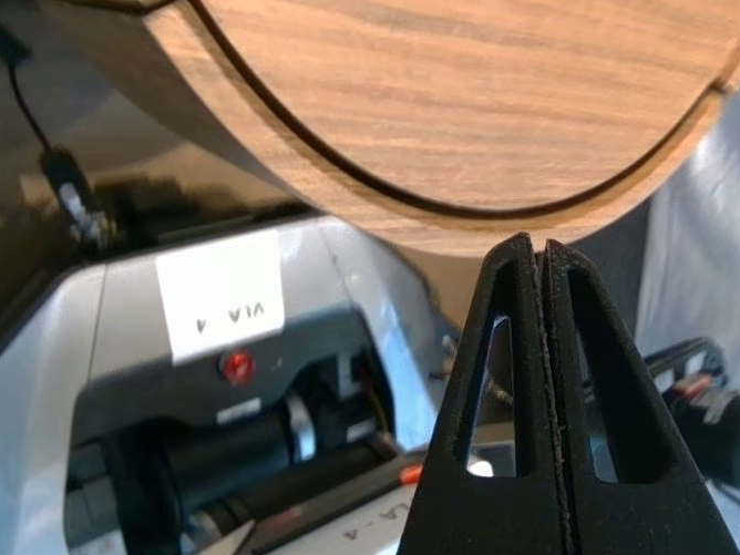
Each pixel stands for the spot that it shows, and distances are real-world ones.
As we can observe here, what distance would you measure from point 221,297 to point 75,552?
0.264 meters

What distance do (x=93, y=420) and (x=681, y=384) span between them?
514 millimetres

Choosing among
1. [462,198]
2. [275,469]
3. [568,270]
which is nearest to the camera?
[568,270]

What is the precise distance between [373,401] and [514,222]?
49.0 cm

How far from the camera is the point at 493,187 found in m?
0.342

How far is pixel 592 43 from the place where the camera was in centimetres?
35.0

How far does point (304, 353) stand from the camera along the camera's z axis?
2.424ft

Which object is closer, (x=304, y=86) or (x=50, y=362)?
(x=304, y=86)

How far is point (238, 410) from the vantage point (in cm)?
71.7

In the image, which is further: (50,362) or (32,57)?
(32,57)

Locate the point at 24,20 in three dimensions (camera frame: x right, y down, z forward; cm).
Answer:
(-33.8, -25.6, 77.4)

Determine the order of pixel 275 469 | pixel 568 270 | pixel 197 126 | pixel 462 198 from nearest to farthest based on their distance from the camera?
1. pixel 568 270
2. pixel 197 126
3. pixel 462 198
4. pixel 275 469

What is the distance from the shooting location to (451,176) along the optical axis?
1.079ft

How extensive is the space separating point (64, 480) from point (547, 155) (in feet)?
1.645

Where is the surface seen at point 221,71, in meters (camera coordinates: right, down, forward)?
(-0.048, -0.067, 0.246)

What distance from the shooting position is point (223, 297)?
66.2 cm

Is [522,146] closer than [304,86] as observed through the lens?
No

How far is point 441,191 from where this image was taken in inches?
12.88

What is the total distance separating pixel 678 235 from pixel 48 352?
0.618 meters

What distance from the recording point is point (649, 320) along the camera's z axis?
817 mm

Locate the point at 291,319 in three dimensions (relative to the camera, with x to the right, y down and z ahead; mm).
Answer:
(-72, 41, 716)

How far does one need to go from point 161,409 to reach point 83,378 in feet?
0.248

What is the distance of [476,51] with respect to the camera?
32.2 centimetres
